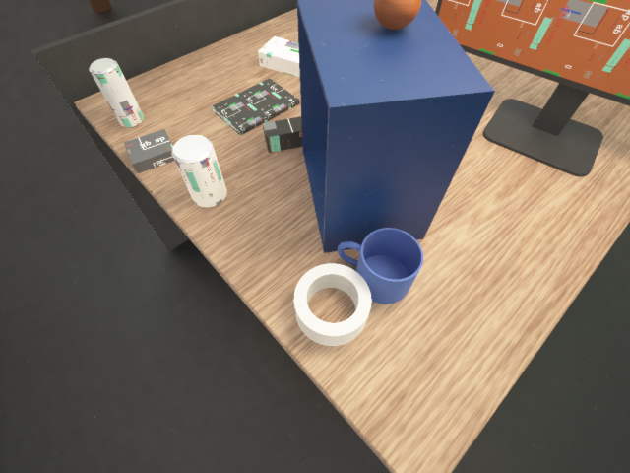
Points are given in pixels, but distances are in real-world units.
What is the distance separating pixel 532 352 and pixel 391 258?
0.242 meters

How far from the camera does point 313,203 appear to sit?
0.653 meters

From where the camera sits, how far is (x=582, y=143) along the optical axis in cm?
73.0

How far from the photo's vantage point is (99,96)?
2.748 feet

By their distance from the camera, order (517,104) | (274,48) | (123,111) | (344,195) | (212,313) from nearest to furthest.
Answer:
(344,195), (123,111), (517,104), (274,48), (212,313)

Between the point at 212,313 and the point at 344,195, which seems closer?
the point at 344,195

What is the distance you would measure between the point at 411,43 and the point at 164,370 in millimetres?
1201

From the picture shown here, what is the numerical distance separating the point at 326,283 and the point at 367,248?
0.086 metres

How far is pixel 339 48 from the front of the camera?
41.4cm

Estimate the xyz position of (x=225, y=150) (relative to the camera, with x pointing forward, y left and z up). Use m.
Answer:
(0.733, 0.190, 0.184)

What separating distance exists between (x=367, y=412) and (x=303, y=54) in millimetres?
541

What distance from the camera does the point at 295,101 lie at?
31.79 inches

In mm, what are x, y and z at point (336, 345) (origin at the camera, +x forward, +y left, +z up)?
(502, -31, -159)

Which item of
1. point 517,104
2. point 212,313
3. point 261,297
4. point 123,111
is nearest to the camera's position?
point 261,297

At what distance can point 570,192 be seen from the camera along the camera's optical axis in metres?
0.668

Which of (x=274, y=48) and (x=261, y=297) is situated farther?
(x=274, y=48)

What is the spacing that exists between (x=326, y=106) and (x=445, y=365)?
0.479 metres

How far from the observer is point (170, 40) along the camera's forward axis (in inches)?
36.15

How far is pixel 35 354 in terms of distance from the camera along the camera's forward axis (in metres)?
1.202

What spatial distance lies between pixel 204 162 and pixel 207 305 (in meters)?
0.867

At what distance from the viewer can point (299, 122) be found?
0.717 meters

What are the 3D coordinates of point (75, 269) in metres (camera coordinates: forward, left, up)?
(1.386, 0.967, -0.133)

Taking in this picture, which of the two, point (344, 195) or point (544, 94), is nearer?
point (344, 195)
